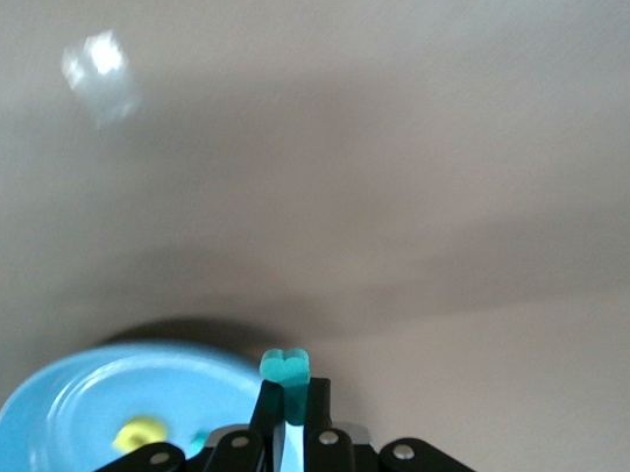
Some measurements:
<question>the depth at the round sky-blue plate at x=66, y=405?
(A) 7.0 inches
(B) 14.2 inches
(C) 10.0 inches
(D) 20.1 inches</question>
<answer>(C) 10.0 inches</answer>
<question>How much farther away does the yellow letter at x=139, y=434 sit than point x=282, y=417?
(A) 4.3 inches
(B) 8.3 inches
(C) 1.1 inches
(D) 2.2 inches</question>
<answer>(A) 4.3 inches</answer>
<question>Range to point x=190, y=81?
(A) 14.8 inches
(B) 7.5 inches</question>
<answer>(B) 7.5 inches</answer>
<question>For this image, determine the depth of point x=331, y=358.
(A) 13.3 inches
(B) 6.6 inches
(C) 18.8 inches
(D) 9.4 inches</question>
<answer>(D) 9.4 inches</answer>
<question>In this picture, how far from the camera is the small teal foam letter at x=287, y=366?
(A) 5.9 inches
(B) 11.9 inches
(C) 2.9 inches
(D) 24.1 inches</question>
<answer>(A) 5.9 inches</answer>
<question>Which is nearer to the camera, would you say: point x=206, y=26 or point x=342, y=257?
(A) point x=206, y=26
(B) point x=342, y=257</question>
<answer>(A) point x=206, y=26</answer>
